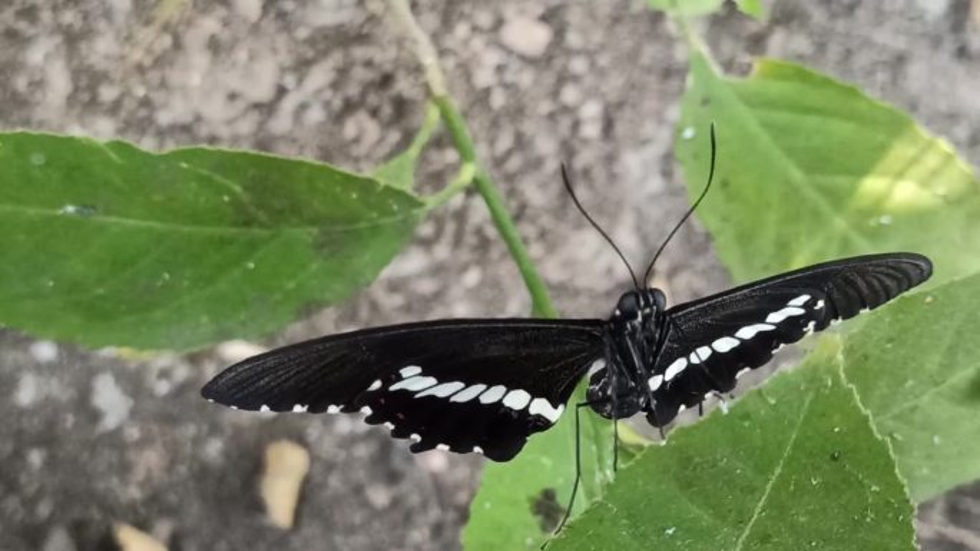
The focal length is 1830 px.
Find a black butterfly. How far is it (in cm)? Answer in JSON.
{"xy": [558, 357], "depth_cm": 24.8}
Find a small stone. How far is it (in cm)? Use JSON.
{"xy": [284, 481], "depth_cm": 32.1}
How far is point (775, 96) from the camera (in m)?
0.267
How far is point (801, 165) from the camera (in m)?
0.263
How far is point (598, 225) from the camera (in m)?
0.327
